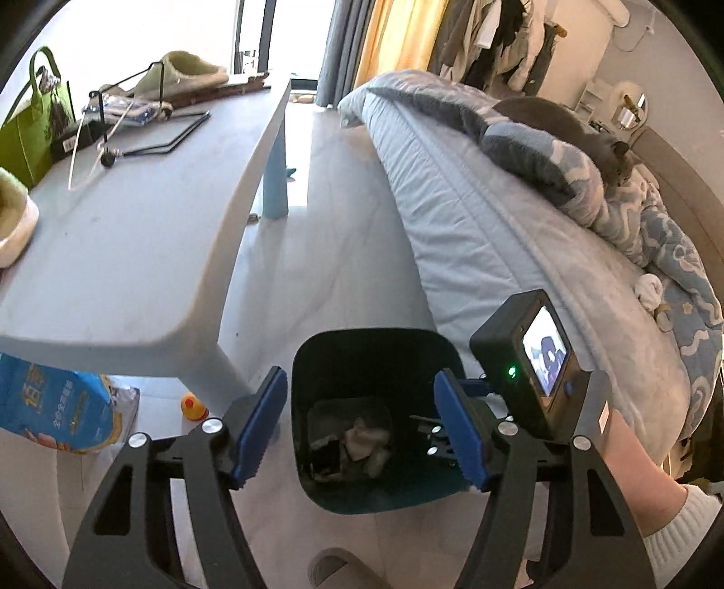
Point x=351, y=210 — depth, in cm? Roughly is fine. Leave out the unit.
93
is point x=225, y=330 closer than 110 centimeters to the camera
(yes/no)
Yes.
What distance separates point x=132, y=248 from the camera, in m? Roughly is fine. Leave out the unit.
0.15
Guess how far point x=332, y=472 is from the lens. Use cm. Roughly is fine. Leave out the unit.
45
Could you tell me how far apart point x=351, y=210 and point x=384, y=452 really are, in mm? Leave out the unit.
758
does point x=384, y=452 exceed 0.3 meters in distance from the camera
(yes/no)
Yes.
